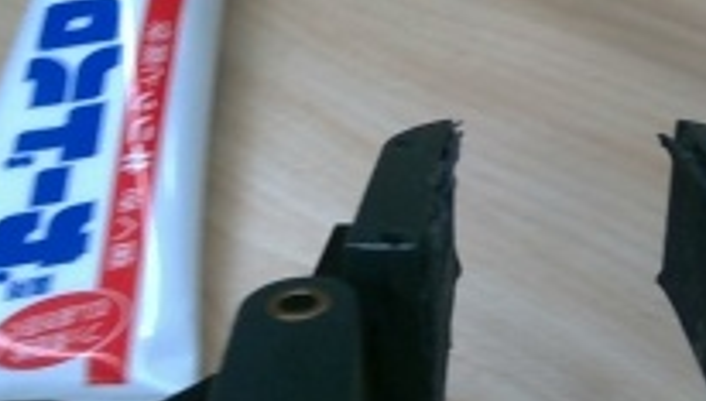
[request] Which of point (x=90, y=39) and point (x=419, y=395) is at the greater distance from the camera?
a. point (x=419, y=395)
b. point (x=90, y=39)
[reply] b
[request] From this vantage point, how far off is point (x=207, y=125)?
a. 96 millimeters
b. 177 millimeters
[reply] b
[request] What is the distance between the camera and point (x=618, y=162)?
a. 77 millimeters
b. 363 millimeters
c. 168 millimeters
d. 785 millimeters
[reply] c
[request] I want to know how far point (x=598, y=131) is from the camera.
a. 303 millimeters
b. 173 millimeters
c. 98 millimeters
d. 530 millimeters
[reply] b
